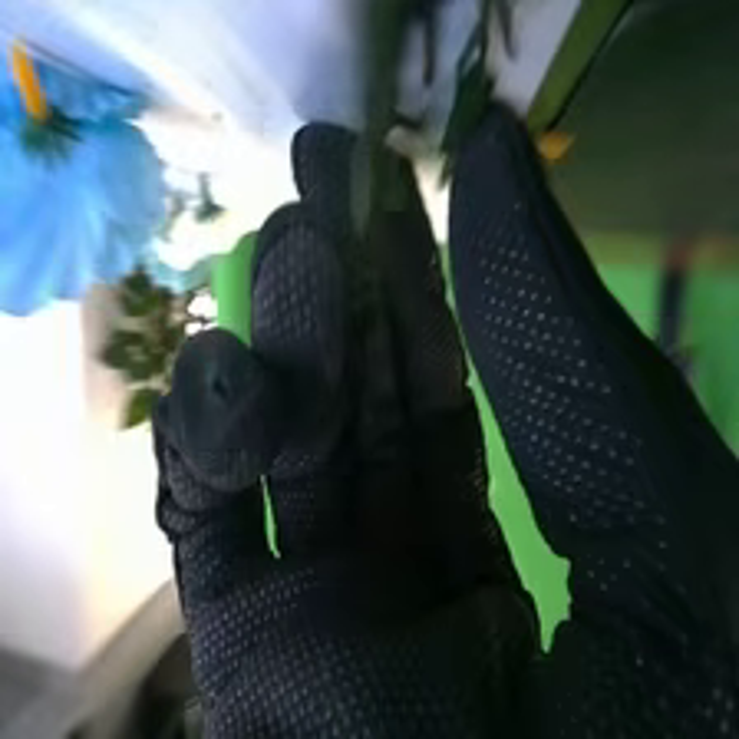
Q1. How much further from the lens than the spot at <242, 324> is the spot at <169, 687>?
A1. 181 centimetres

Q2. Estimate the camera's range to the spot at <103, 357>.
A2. 269 centimetres

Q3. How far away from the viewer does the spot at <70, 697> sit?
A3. 273 centimetres

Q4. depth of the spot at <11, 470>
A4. 264 centimetres

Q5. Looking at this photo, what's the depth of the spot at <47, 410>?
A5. 259 centimetres

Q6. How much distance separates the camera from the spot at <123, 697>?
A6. 296 centimetres

